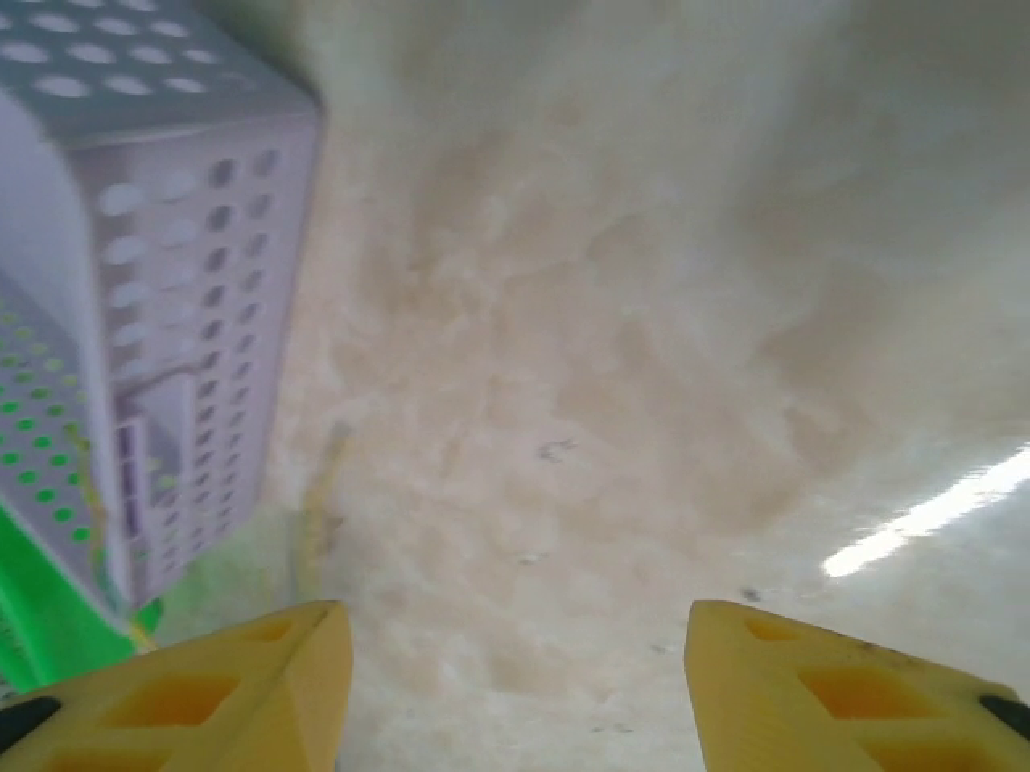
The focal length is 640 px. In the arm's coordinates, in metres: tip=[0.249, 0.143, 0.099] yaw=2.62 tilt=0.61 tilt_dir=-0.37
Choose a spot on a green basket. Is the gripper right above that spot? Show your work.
Green basket: at (49, 629)
Going straight down, the gripper lands at: (723, 378)
Offset right in the image ≈ -0.357 m
Offset up in the image ≈ -0.250 m
Image right, in the arm's axes = (cos(yaw), sin(yaw)) = (cos(2.62), sin(2.62)) = (-0.867, 0.498)
Image up, in the arm's axes = (-sin(yaw), cos(yaw)) = (-0.498, -0.867)
Move = offset right × image right + offset up × image up = -0.357 × (-0.867, 0.498) + (-0.250) × (-0.498, -0.867) = (0.434, 0.039) m
Goal = tip + move = (0.249, 0.143) + (0.434, 0.039) = (0.683, 0.182) m
Length of the move = √(0.434² + 0.039²) = 0.436 m
Lined up (within 0.02 m)? 0.436 ≥ 0.02, so no
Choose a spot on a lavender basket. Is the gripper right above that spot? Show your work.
Lavender basket: at (163, 290)
Going straight down, the gripper lands at: (723, 378)
Offset right in the image ≈ -0.140 m
Offset up in the image ≈ 0.013 m
Image right, in the arm's axes = (cos(yaw), sin(yaw)) = (cos(2.62), sin(2.62)) = (-0.867, 0.498)
Image up, in the arm's axes = (-sin(yaw), cos(yaw)) = (-0.498, -0.867)
Move = offset right × image right + offset up × image up = -0.140 × (-0.867, 0.498) + 0.013 × (-0.498, -0.867) = (0.115, -0.081) m
Goal = tip + move = (0.249, 0.143) + (0.115, -0.081) = (0.364, 0.062) m
Length of the move = √(0.115² + (-0.081)²) = 0.141 m
Lined up (within 0.02 m)? 0.141 ≥ 0.02, so no
